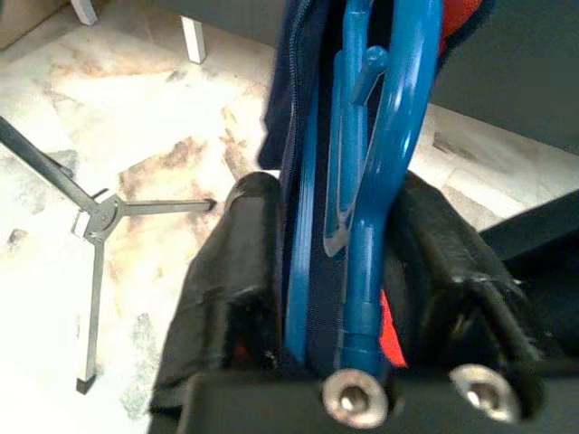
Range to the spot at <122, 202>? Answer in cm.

Approximately 62.5 cm.

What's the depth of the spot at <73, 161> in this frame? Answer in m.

Somewhere near 1.001 m.

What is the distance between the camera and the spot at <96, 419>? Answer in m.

Around 0.671 m.

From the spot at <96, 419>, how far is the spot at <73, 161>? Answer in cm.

They're about 66.9 cm apart.

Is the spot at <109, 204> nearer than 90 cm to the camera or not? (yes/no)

Yes.

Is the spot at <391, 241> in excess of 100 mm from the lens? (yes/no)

No.

